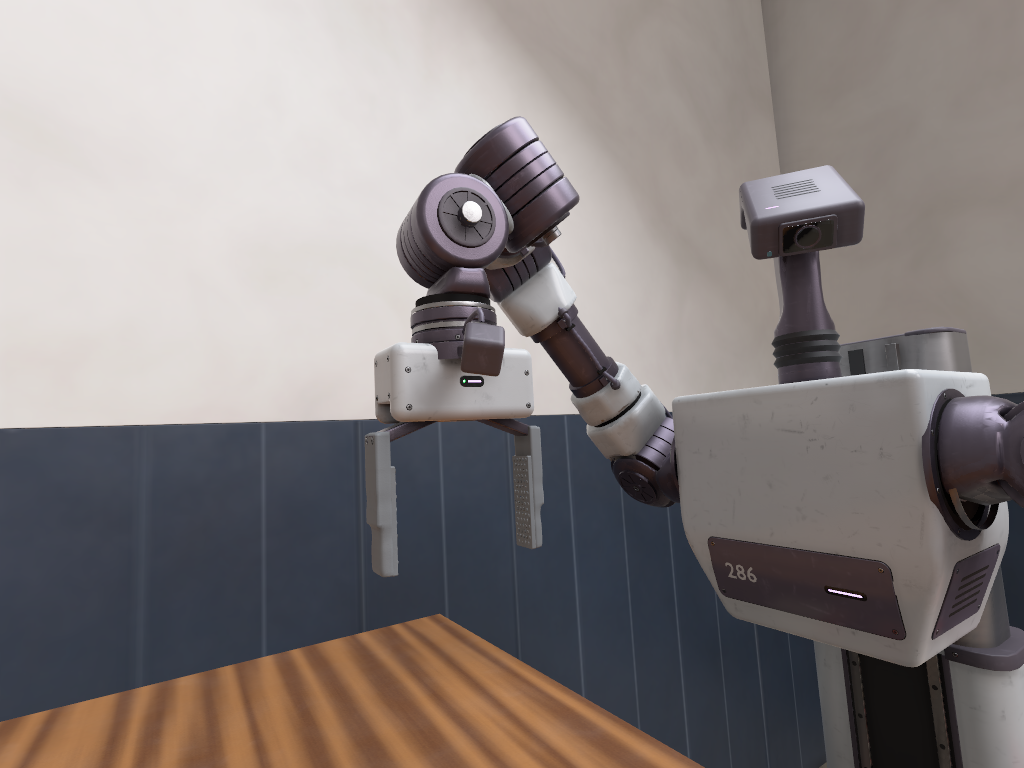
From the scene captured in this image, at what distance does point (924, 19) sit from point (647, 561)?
2009mm

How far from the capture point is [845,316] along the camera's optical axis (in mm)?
1956

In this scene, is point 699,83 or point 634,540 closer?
point 634,540

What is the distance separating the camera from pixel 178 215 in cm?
94.6

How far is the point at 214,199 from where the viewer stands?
0.981 m

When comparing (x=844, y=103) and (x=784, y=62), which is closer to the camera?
(x=844, y=103)

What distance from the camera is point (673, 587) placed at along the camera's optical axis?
1.510 meters

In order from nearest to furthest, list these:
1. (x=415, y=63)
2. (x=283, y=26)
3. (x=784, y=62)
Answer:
1. (x=283, y=26)
2. (x=415, y=63)
3. (x=784, y=62)

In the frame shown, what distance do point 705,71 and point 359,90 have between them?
53.81 inches

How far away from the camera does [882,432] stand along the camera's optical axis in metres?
0.447

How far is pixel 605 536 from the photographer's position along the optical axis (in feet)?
4.579

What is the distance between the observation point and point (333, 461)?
40.98 inches

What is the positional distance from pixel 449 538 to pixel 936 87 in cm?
210.2

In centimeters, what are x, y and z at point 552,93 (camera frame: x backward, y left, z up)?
(-148.2, -11.4, 81.9)

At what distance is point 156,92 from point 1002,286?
222.9cm

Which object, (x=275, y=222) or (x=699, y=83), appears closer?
(x=275, y=222)

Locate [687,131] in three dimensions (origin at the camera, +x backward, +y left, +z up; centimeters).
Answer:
(-180.5, -60.3, 86.7)

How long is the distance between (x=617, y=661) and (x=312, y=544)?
85.8 centimetres

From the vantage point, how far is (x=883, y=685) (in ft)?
2.007

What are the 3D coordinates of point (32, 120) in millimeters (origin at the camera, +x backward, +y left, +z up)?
(-850, 775, 426)

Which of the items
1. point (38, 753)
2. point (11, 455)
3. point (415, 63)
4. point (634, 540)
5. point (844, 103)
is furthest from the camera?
point (844, 103)

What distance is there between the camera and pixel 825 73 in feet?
6.649

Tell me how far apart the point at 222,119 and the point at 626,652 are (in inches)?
60.41
